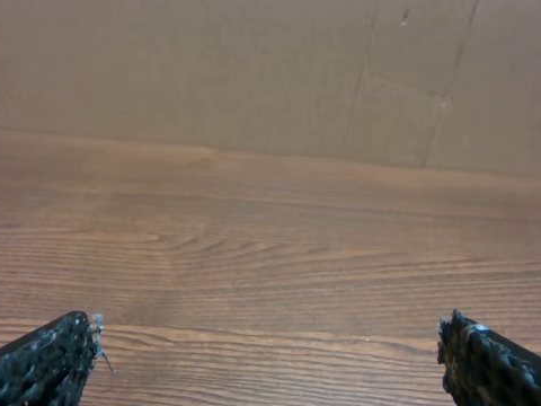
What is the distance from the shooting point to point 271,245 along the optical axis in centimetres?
40.2

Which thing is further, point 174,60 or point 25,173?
point 174,60

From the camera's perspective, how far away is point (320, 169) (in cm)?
58.6

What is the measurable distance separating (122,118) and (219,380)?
0.469 meters

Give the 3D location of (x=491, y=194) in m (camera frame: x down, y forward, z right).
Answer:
(-0.013, 0.572, 0.351)

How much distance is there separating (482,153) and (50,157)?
0.697m

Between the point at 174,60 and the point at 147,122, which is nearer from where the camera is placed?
the point at 174,60

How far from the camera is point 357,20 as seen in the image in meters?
0.529

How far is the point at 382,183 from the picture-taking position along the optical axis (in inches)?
22.21

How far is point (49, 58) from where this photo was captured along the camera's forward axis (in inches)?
21.47

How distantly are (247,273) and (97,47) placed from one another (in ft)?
1.374

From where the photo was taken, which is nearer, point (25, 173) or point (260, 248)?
point (260, 248)

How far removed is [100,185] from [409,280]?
39.1cm

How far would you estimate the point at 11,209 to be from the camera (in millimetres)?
411

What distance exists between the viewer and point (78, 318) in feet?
0.294

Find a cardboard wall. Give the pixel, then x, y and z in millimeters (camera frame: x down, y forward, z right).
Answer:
[249, 68], at (-205, 558, -32)

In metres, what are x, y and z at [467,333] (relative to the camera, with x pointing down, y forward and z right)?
(0.031, 0.087, 0.047)

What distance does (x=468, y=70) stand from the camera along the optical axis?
565 mm
